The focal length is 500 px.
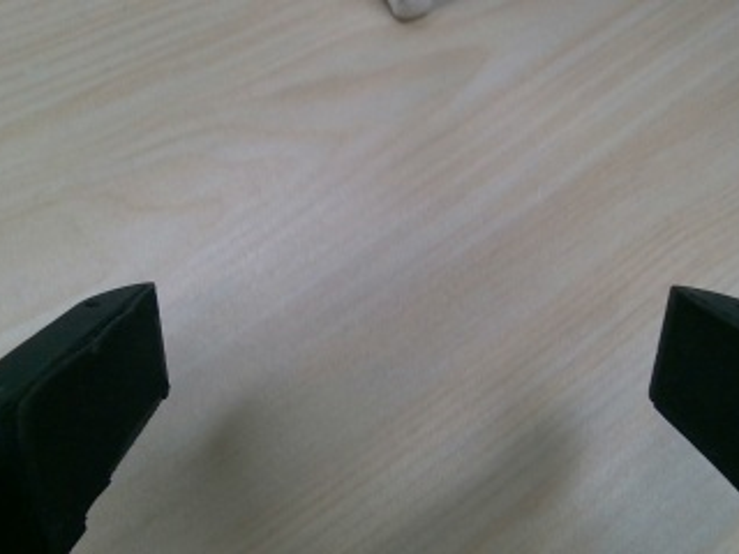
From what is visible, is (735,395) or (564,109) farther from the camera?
(564,109)

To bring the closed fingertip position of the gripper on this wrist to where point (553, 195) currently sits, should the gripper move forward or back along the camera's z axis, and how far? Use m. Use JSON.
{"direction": "forward", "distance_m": 0.027}

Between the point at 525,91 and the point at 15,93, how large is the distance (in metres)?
0.15

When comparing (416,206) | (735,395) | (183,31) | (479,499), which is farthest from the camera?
(183,31)

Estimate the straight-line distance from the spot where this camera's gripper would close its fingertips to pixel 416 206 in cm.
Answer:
3.6

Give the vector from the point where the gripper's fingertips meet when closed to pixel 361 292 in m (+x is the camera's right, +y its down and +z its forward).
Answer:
(-0.010, -0.004, 0.014)

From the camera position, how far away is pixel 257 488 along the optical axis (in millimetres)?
109

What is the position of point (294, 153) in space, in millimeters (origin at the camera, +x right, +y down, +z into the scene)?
(-21, -35, 142)

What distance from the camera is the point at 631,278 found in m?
0.13

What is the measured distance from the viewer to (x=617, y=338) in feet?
0.41

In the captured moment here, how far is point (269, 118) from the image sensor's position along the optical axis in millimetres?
146

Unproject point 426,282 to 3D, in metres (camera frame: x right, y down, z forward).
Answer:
(0.014, 0.001, 0.129)

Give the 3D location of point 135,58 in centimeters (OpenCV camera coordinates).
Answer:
(-7.3, -6.8, 15.3)

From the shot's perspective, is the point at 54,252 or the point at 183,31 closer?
the point at 54,252

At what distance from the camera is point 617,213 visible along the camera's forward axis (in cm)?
13.9

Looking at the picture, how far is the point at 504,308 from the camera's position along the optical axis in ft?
0.42

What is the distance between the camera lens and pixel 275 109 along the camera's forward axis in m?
0.15

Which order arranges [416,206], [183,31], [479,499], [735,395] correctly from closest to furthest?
[735,395], [479,499], [416,206], [183,31]

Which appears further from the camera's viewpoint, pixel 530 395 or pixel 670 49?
pixel 670 49

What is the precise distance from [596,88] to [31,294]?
0.17 m

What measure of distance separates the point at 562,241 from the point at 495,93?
5.2 centimetres

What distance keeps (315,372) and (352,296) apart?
2.1cm

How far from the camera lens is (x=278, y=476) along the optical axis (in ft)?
0.36

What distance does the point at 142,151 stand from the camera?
5.52 inches

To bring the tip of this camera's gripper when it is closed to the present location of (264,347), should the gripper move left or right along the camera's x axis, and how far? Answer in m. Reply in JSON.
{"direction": "left", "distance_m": 0.033}

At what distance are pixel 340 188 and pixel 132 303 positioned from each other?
0.07 m

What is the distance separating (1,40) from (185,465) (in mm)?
144
